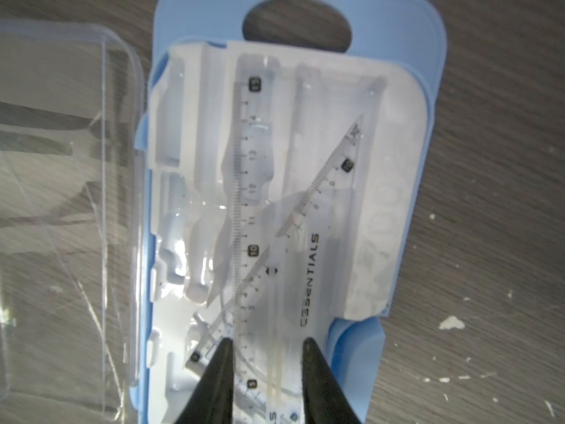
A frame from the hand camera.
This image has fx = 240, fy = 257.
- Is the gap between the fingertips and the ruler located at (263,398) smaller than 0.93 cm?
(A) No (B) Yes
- (A)
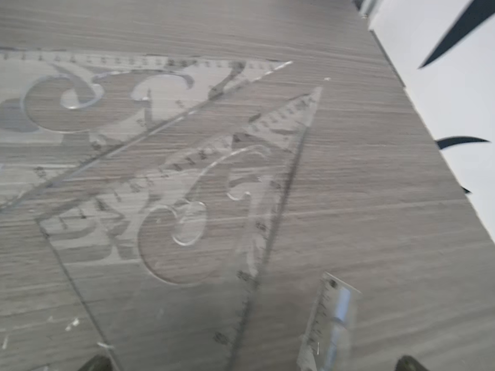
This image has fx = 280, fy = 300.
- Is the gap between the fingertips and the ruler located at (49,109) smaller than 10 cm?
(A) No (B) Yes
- (A)
